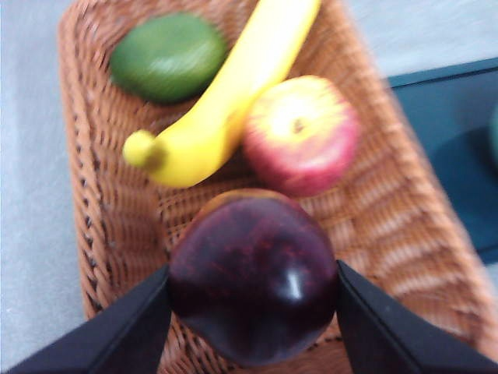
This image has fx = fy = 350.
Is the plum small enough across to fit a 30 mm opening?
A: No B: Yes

A

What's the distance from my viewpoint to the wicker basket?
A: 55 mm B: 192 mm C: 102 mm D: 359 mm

B

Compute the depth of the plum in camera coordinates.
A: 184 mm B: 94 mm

B

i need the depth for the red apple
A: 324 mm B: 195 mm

B

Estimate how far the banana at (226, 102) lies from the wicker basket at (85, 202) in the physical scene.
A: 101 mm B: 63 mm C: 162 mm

A

